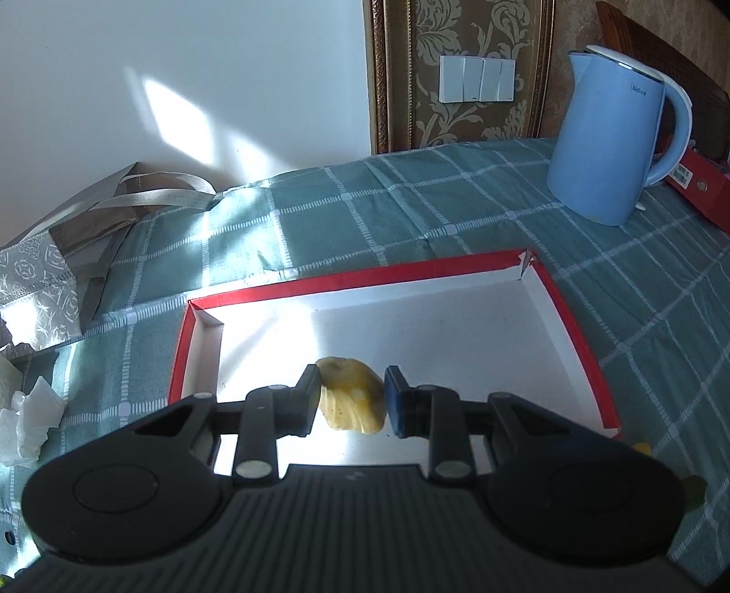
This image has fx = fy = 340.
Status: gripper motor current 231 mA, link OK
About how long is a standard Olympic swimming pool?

50 metres

distance from camera to the silver gift bag at (x=69, y=237)? No need to be exact.

approx. 38cm

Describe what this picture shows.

A black gripper holds a yellowish, rounded object over a shallow white box with a red rim, on a table with a green checked cloth, with a blue kettle and a silver bag nearby.

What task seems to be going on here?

The gripper seems to be moving a yellowish object into or out of the red-rimmed white box.

How far is the small yellow fruit at (x=350, y=395) away from the silver gift bag at (x=69, y=237)? No need to be exact.

approx. 51cm

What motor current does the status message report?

The reported gripper motor current is 231 mA.

what is distance of the small yellow fruit at (x=350, y=395) to the camera
No need to be exact.

approx. 13cm

